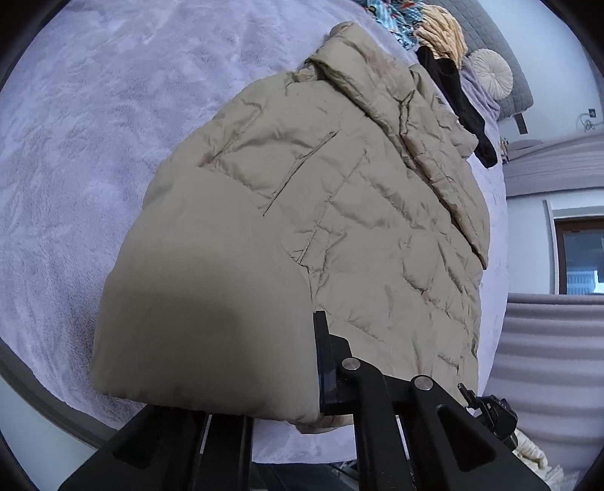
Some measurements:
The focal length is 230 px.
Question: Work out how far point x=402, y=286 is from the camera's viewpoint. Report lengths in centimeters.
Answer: About 21.4 centimeters.

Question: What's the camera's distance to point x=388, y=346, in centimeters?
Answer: About 18.5 centimeters.

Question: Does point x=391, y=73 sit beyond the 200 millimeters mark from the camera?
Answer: Yes.

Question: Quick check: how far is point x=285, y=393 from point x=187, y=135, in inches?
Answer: About 6.5 inches.

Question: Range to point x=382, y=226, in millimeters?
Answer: About 204 millimeters.

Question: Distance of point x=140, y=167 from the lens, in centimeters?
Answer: About 11.4 centimeters.

